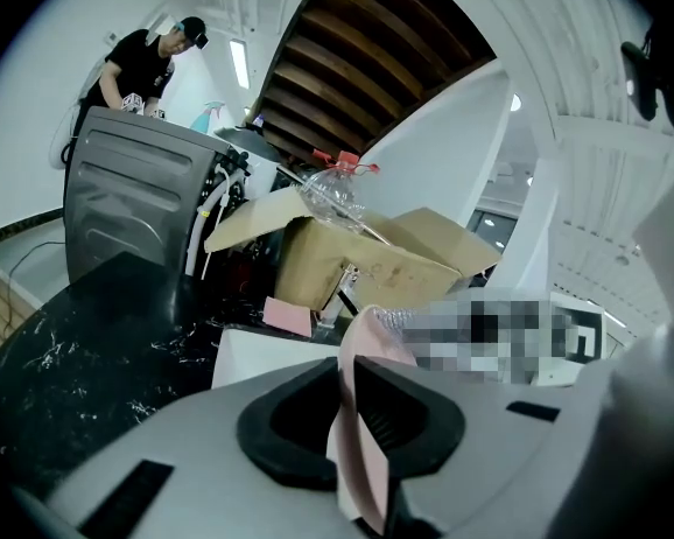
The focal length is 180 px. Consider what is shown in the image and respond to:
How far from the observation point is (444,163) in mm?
947

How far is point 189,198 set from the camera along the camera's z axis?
354mm

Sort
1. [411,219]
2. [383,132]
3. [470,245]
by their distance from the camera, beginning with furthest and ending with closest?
[383,132] → [411,219] → [470,245]

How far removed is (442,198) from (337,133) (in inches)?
54.57

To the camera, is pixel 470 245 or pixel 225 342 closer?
pixel 225 342

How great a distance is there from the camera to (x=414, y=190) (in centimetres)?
113.0

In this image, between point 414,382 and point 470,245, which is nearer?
point 414,382

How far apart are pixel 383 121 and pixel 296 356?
2077 millimetres

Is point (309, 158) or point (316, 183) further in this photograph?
point (309, 158)

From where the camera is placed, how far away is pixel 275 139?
1.772 metres

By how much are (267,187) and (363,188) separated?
1.057m

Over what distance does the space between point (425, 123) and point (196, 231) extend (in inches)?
72.54

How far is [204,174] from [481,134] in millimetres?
1405

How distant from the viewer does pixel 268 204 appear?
48.9cm

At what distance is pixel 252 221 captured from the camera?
39.2 centimetres

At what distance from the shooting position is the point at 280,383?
7.2 centimetres

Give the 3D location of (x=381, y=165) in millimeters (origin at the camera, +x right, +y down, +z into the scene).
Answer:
(450, -1059, 1596)

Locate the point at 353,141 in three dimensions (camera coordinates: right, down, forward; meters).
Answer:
(0.181, -1.412, 1.686)

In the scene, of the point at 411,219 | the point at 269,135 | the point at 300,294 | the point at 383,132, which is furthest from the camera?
the point at 269,135

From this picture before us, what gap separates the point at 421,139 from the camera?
1.185 m

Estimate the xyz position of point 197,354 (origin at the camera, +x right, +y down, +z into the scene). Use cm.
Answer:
(-19.1, 11.6, 19.2)

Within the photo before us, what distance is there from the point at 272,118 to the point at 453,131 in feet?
5.811

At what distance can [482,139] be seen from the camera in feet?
2.383
